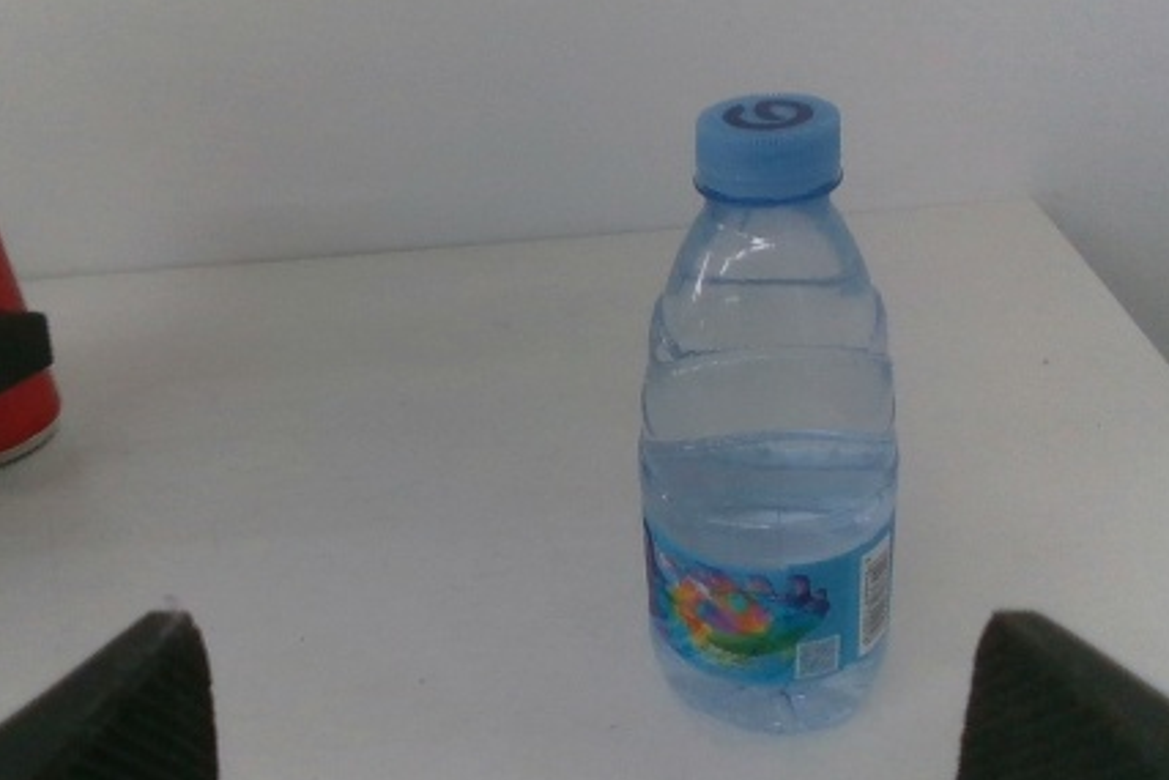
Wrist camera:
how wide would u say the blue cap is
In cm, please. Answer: 2.9
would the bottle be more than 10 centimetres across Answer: no
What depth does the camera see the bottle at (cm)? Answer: 28.6
